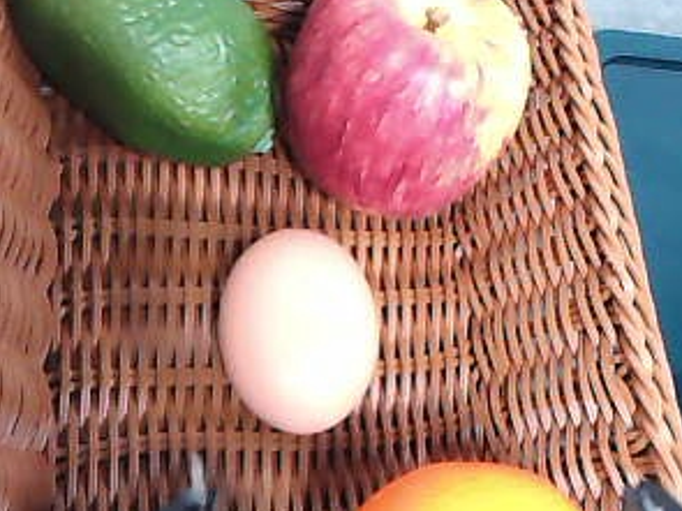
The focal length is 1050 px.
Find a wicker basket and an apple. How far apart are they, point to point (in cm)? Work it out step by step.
Wicker basket: at (61, 387), depth ≈ 28.7 cm
Apple: at (410, 63), depth ≈ 28.5 cm
Offset across the image ≈ 13.0 cm
Depth offset = 28.7 − 28.5 = 0.2 cm
Distance = √(offset across the image² + depth offset²) = √(13.0² + 0.2²) = 13.0 cm
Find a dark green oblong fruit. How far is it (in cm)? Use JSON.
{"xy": [128, 21], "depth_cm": 27.9}
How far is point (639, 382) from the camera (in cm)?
29.8
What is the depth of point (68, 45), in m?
0.285
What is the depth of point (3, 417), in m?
0.249
